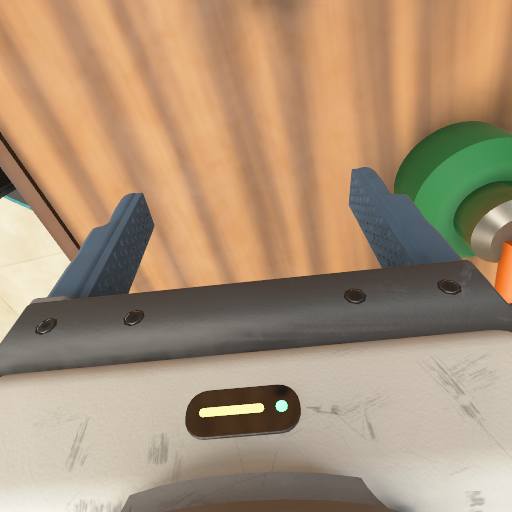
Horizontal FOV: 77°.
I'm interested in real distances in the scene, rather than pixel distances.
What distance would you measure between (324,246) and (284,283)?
25.3cm

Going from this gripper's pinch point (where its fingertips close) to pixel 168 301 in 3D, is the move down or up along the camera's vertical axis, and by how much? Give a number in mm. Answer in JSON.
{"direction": "down", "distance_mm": 40}

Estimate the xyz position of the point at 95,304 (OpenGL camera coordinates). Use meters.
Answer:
(-0.039, -0.012, -0.079)

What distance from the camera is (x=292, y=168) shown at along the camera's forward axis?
0.917ft

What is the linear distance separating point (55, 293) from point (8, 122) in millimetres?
258

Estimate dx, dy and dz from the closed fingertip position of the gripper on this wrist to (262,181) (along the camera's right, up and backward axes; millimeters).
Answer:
(10, 38, -127)

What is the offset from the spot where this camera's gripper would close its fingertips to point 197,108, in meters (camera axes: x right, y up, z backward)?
(-0.043, 0.089, -0.096)

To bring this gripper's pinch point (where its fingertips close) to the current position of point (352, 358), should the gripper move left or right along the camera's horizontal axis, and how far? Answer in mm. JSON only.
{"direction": "right", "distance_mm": 22}

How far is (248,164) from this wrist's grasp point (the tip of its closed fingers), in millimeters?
129

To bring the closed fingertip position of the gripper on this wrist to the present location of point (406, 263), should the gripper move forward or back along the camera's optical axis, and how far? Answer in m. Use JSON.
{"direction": "back", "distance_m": 0.060}

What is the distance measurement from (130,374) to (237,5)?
249mm

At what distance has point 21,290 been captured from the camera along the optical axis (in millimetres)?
1582

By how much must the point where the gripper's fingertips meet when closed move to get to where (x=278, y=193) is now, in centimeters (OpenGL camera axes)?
(2.4, 2.8, -13.2)

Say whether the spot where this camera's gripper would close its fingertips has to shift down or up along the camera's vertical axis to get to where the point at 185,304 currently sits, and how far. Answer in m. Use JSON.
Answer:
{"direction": "down", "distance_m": 0.040}

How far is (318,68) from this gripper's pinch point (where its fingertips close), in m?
0.141

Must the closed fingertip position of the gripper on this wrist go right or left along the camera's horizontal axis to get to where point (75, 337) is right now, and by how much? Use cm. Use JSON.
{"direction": "left", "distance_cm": 3.6}

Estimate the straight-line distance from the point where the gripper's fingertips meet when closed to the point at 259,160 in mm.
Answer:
128

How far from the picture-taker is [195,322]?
0.071 metres

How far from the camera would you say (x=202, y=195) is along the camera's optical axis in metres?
0.300

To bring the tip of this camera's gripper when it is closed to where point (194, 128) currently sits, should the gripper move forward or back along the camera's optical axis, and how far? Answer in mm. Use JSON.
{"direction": "forward", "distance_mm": 105}
